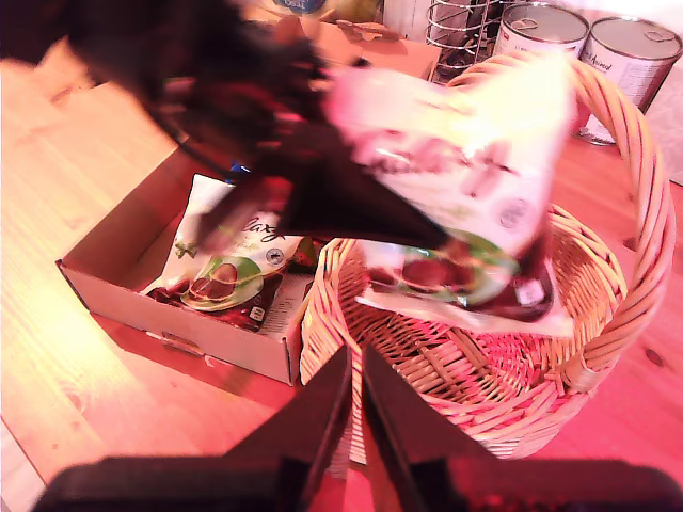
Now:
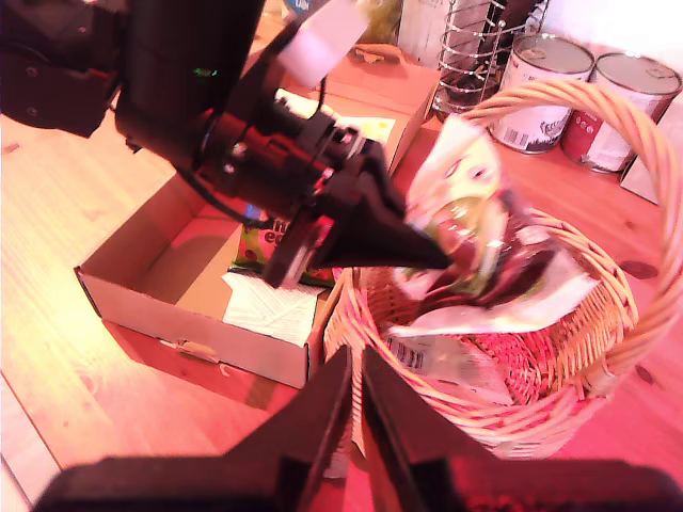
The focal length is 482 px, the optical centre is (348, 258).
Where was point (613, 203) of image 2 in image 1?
[613, 176]
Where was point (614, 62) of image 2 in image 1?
[609, 27]
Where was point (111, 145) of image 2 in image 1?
[90, 148]
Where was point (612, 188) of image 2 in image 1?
[612, 160]
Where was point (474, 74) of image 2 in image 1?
[464, 48]
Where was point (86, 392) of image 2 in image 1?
[74, 410]
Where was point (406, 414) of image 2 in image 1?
on the gripper
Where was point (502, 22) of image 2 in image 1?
out of view
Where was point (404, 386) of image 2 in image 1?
on the gripper
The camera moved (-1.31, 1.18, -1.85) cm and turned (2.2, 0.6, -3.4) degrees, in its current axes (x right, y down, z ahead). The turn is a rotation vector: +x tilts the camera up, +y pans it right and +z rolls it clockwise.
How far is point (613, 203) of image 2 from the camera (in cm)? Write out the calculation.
Same point in image 1: (613, 176)
Lens distortion: small
Without the rotation = (613, 176) rotated by (-2.2, -0.6, 3.4) degrees = (609, 211)
Disparity in y = 211 - 203 = 8 px, too small to triangulate
Estimated depth ≈ 58.6 cm
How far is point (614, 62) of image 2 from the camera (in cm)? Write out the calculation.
Same point in image 1: (609, 27)
Lens distortion: small
Without the rotation = (609, 27) rotated by (-2.2, -0.6, 3.4) degrees = (611, 66)
Disparity in y = 66 - 62 = 4 px, too small to triangulate
Estimated depth ≈ 58.7 cm
